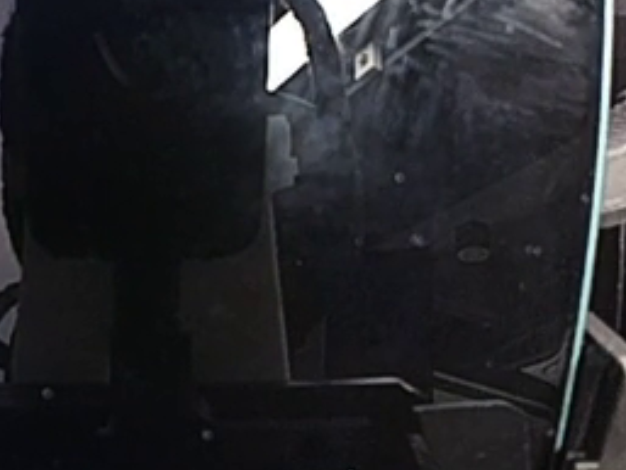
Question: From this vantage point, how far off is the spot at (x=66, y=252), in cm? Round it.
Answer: It's roughly 6 centimetres from the lens.

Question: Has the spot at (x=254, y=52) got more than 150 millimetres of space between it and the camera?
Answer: no

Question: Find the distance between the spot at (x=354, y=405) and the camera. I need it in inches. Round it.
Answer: The spot at (x=354, y=405) sits about 3 inches away.

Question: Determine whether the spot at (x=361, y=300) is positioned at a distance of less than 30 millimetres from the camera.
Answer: no

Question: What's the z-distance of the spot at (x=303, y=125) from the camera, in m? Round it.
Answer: I'd say 0.06 metres.

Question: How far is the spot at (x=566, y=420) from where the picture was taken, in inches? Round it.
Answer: Looks like 3 inches.

